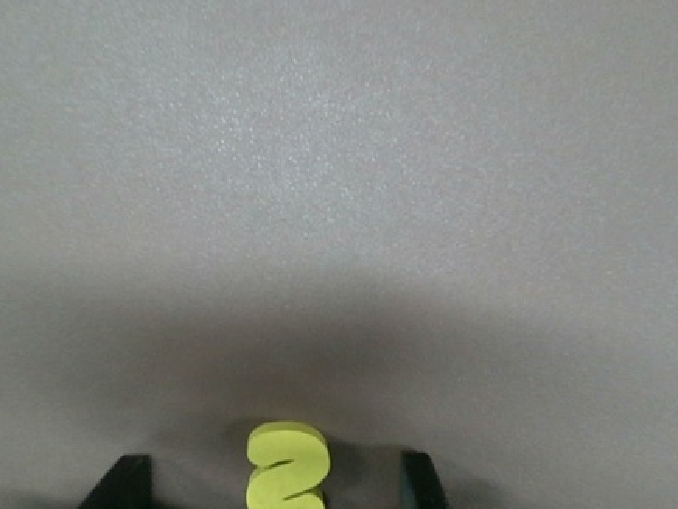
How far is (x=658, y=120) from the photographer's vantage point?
0.504 ft

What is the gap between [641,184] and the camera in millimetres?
154

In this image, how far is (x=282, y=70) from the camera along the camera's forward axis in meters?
0.147

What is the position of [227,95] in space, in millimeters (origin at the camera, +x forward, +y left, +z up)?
(146, 27, 39)

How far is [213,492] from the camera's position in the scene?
0.149m

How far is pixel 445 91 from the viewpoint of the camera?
0.150m

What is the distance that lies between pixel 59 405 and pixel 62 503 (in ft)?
0.081

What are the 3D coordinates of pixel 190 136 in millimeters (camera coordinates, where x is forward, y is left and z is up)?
(146, 37, 29)

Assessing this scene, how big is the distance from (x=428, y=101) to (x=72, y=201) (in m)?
0.091

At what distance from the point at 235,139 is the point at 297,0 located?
0.037m

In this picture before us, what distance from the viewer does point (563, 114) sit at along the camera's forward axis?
15.2cm

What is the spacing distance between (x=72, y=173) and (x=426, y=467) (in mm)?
112

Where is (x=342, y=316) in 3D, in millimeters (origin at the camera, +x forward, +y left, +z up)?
(150, -1, -15)

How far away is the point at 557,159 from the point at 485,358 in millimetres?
53

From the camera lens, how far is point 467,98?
0.493ft

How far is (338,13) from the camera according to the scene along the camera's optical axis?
0.484 feet

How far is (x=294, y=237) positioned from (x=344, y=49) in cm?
4.8

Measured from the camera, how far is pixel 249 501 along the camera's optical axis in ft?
0.469
